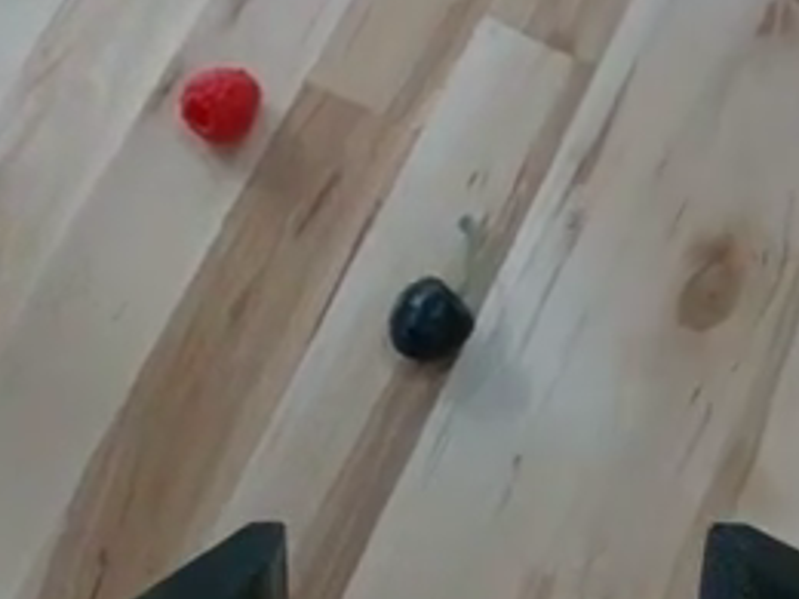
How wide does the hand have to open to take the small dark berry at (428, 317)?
0.025 m
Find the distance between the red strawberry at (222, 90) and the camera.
0.319 m
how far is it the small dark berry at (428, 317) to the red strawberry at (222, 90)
0.101 m
